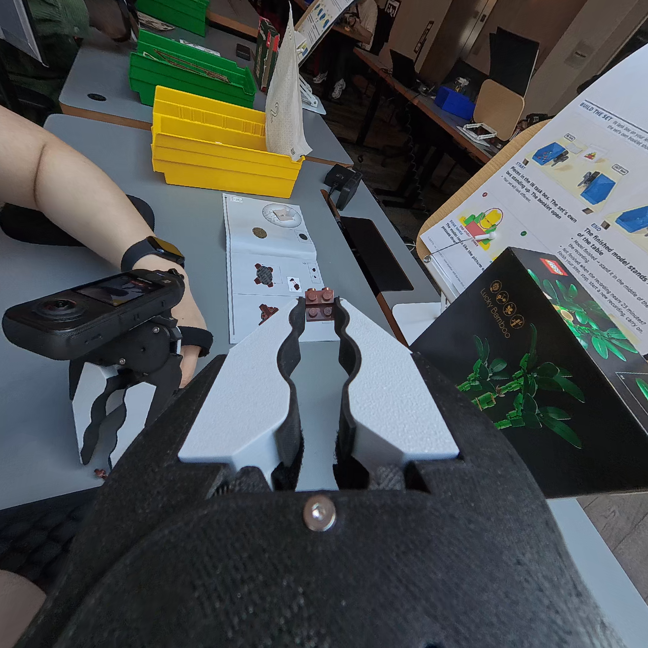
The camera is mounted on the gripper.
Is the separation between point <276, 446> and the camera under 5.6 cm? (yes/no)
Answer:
no
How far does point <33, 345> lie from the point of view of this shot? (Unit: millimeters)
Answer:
157 mm
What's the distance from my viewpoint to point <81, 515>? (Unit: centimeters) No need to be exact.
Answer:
24 cm
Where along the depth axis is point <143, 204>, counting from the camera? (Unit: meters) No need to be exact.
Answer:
0.48 m
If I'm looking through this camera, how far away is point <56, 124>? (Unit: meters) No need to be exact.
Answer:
0.55 m
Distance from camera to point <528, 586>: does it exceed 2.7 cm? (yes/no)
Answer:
yes
